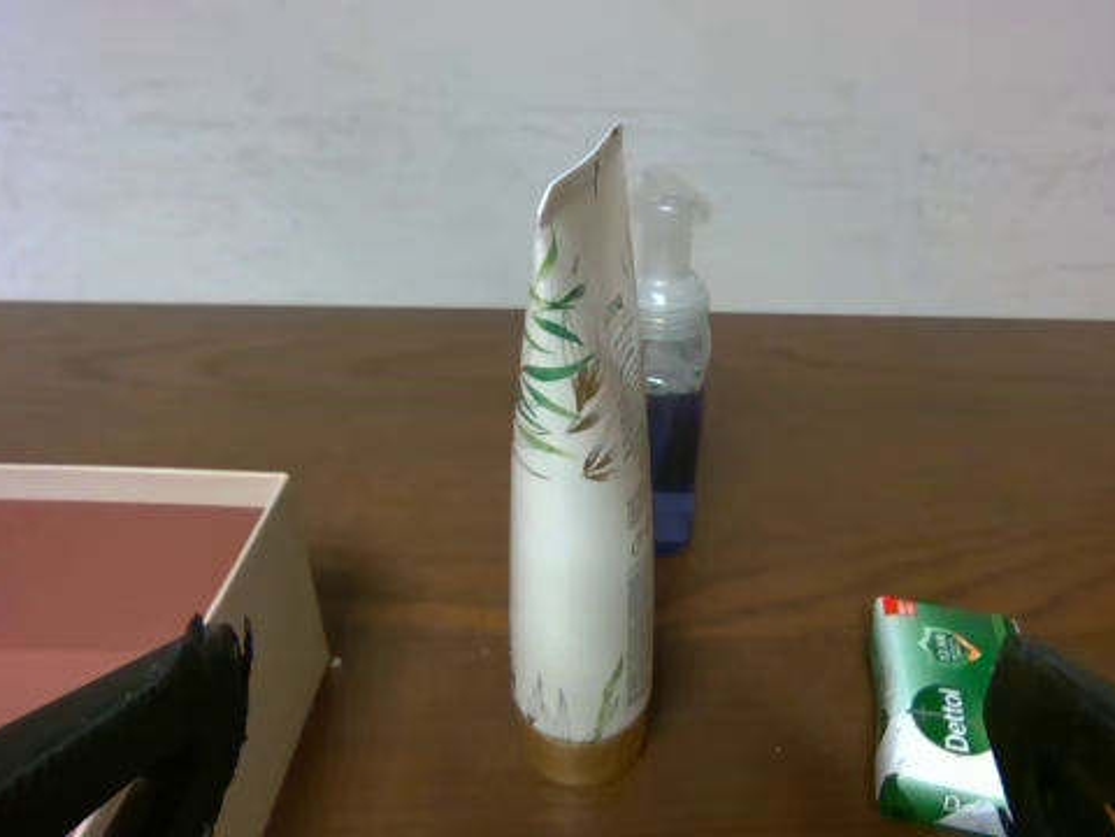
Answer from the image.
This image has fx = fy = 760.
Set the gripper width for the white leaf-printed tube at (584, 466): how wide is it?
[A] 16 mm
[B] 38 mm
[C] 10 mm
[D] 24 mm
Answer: [B]
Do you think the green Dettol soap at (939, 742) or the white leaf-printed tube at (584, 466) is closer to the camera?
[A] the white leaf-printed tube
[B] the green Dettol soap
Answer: [A]
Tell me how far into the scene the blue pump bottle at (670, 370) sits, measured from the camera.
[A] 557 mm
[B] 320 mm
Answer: [B]
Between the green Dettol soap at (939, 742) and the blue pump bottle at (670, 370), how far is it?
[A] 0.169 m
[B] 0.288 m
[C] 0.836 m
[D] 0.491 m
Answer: [A]
